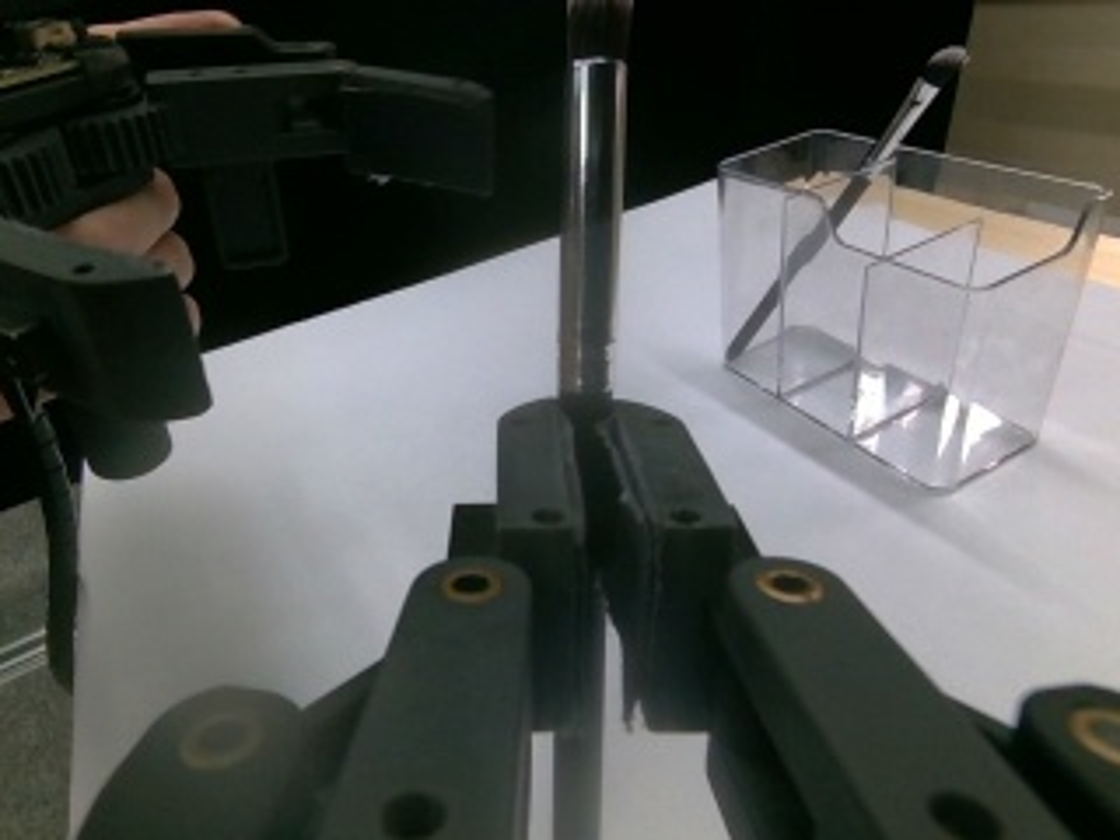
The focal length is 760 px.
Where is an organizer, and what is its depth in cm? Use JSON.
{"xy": [932, 376], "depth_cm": 25.8}
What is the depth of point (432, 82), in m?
0.172
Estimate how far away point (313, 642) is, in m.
0.272
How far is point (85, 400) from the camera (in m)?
0.104
